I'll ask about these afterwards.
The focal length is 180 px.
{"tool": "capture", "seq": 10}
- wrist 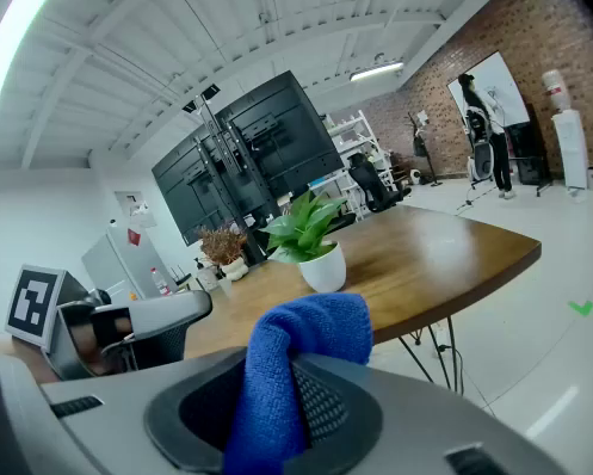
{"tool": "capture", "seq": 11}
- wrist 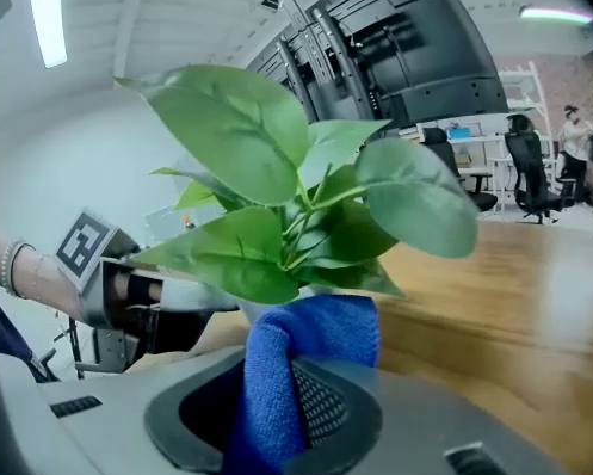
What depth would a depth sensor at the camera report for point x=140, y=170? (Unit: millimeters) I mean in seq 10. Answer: 2059 mm
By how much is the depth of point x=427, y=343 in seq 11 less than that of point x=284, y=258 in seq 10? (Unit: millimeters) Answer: 234 mm
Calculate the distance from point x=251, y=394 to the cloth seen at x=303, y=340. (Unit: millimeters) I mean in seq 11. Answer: 43 mm
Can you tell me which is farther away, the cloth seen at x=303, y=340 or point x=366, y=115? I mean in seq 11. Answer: point x=366, y=115
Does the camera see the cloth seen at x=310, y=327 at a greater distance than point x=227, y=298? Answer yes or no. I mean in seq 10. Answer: no
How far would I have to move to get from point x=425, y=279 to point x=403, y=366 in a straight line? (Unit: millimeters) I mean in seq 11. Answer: 125 mm
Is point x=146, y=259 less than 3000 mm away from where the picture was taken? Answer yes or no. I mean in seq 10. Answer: yes
